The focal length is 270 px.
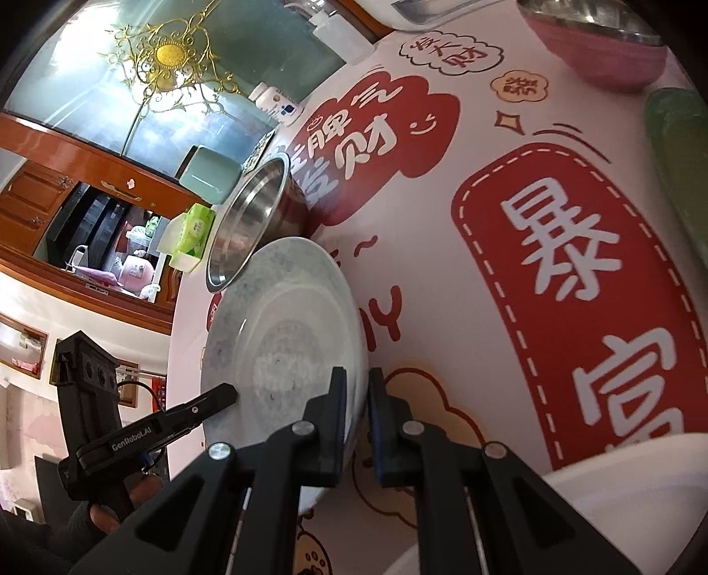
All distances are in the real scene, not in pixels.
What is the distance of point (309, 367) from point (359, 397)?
0.196 ft

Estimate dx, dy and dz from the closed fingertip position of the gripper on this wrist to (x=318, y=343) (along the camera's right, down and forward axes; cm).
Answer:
(-2.1, -1.5, 1.9)

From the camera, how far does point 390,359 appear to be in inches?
5.76

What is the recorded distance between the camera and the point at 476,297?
12.4 centimetres

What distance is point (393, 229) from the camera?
17.2 cm

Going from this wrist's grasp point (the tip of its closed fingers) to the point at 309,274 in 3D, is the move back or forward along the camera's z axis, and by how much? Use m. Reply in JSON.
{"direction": "forward", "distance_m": 0.031}

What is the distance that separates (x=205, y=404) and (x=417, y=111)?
11.92 inches

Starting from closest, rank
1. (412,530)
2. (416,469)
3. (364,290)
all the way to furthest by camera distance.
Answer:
(416,469)
(412,530)
(364,290)

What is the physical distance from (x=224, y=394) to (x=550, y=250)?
0.234 metres

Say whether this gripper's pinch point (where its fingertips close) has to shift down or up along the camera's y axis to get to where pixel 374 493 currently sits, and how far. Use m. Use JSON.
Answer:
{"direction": "down", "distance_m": 0.069}

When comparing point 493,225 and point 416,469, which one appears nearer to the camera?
point 416,469

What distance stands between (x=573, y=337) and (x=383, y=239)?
129 mm

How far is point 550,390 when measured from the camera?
88 mm

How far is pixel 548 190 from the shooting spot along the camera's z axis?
0.352 ft

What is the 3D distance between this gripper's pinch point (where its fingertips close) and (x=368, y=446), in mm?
45

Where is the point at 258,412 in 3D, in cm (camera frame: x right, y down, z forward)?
(-7.0, 7.8, 17.5)

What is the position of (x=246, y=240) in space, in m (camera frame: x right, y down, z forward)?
(-0.125, -0.074, 0.287)

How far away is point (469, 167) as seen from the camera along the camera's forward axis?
0.145m

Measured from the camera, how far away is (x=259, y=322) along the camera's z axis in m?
0.193

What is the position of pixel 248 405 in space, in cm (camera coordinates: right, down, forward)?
(-8.0, 7.6, 18.4)

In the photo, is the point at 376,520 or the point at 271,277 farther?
the point at 271,277

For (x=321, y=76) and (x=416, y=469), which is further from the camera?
(x=321, y=76)

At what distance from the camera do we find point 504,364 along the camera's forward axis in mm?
106

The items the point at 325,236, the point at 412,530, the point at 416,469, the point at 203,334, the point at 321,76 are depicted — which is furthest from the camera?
the point at 321,76

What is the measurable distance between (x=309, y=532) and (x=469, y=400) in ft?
0.492

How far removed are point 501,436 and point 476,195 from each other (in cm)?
12.9

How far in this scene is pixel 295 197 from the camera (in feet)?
0.705
